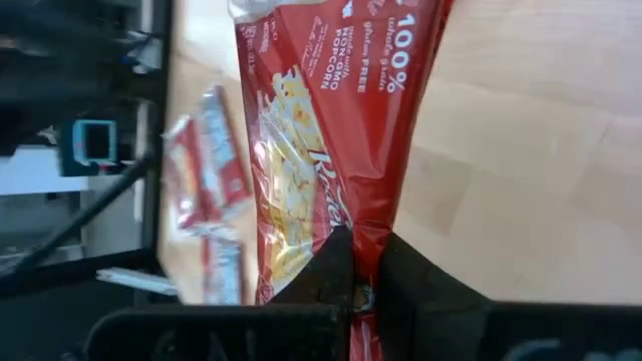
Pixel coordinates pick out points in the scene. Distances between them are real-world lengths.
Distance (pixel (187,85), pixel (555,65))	49.5 cm
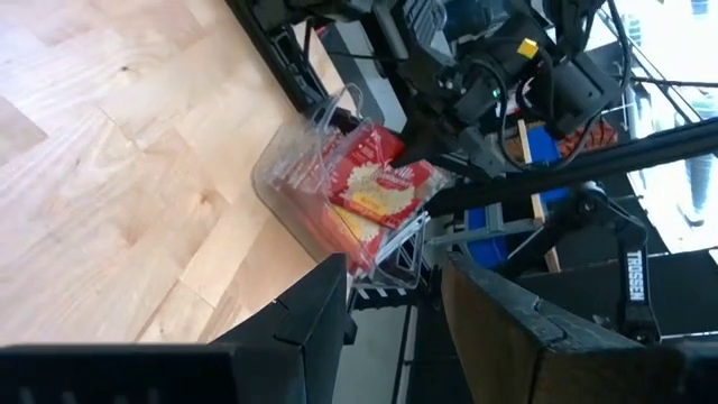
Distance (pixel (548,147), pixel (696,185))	118.1 cm
